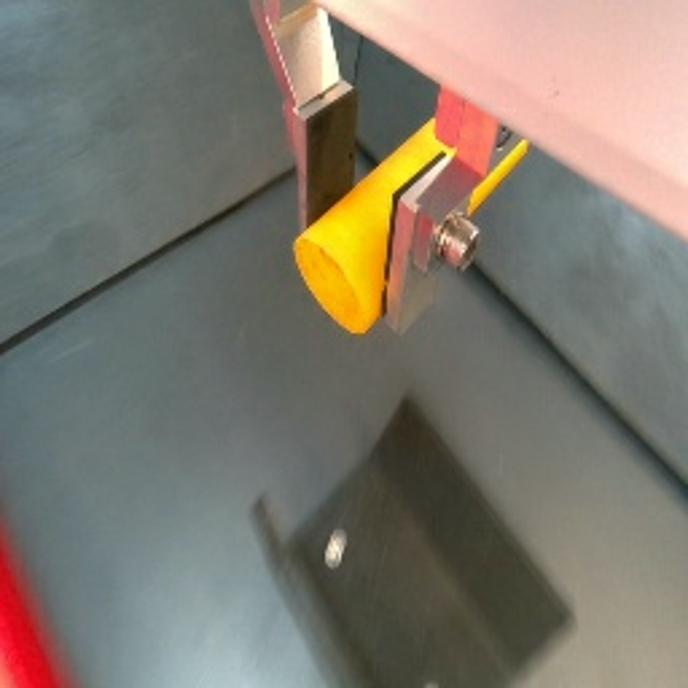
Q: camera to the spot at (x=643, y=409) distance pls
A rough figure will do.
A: Maybe 27 cm.
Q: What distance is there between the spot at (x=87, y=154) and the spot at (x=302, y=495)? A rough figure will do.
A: That's roughly 24 cm.
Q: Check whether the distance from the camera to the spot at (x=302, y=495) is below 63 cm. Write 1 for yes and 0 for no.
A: 1
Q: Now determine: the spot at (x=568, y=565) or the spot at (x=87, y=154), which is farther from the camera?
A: That's the spot at (x=87, y=154).
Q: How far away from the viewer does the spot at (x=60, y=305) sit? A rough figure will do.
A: Maybe 31 cm.
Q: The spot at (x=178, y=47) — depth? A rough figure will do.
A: I'd say 33 cm.
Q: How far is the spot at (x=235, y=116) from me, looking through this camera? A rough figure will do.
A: Close to 35 cm.
